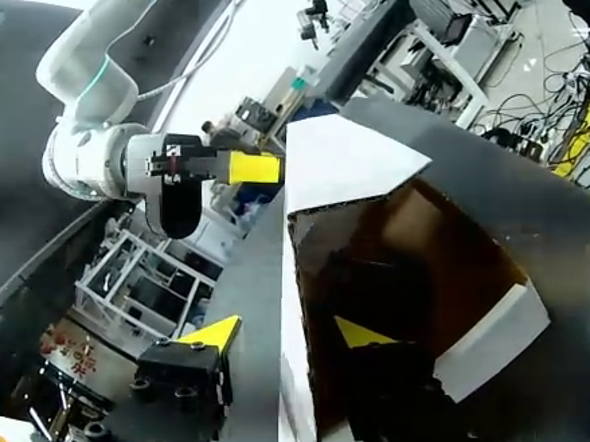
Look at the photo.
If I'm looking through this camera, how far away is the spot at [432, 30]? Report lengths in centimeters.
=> around 136.7 centimeters
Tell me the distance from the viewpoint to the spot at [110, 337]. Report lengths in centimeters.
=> around 268.9 centimeters
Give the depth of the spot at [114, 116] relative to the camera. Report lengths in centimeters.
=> around 35.1 centimeters
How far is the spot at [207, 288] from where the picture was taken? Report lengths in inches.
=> around 144.4 inches
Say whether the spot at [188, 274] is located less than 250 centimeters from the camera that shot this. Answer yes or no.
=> no
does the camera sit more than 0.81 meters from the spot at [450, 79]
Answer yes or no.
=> yes
